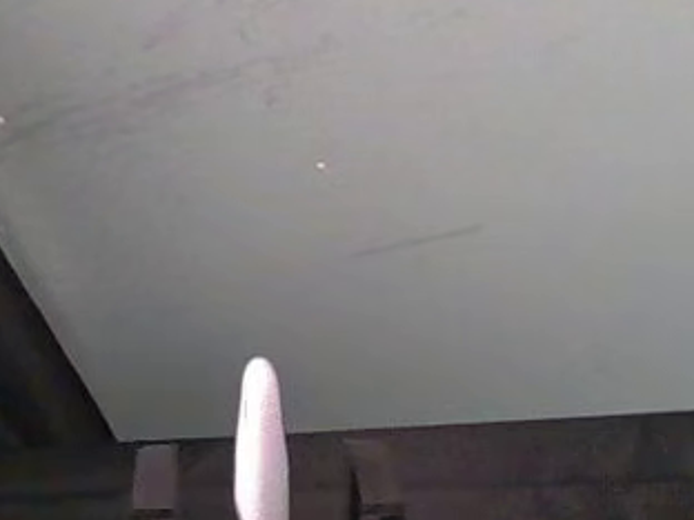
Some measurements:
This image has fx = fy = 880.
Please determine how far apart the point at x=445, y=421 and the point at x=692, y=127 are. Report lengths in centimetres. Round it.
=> 37 cm
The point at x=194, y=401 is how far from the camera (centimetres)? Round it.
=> 99 cm
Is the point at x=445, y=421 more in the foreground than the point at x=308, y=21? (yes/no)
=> no
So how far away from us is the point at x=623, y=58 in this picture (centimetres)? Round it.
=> 64 cm
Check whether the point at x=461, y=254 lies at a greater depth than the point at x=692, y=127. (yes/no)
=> yes
